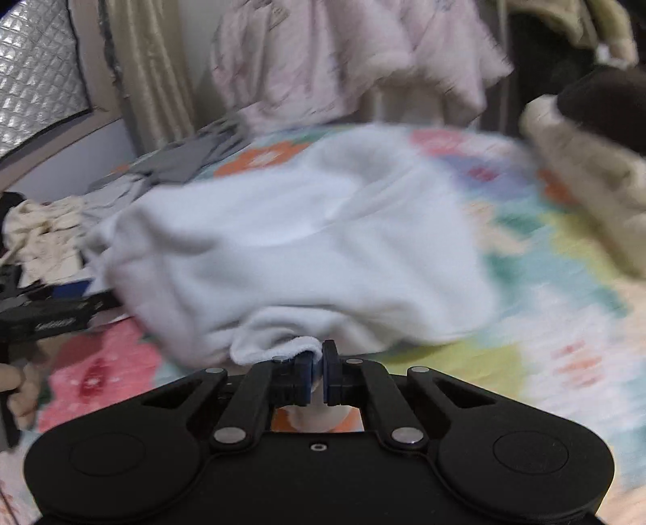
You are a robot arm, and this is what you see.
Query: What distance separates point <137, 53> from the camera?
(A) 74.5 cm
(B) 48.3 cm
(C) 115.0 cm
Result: (A)
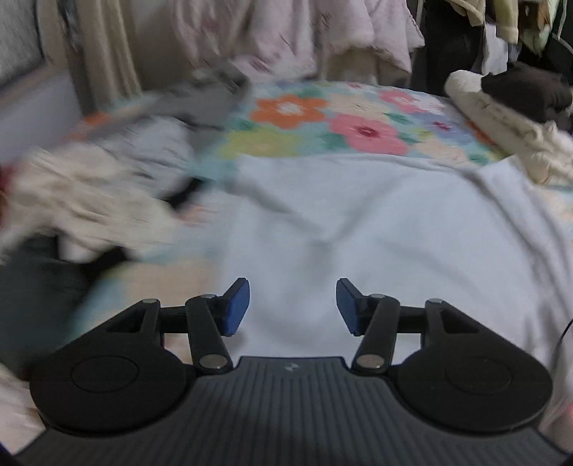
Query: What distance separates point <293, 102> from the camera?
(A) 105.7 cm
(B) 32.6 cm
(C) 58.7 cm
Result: (C)
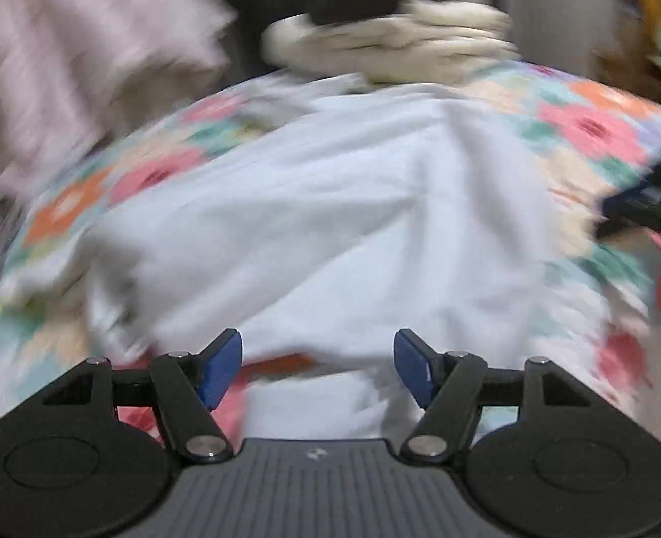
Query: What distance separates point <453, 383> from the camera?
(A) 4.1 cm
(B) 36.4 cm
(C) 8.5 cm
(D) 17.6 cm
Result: (C)
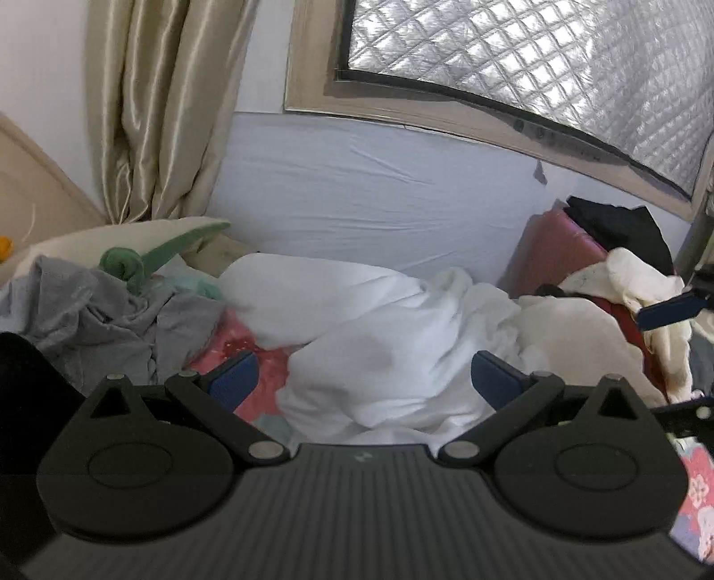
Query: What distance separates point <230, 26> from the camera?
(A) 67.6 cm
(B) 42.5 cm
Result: (B)
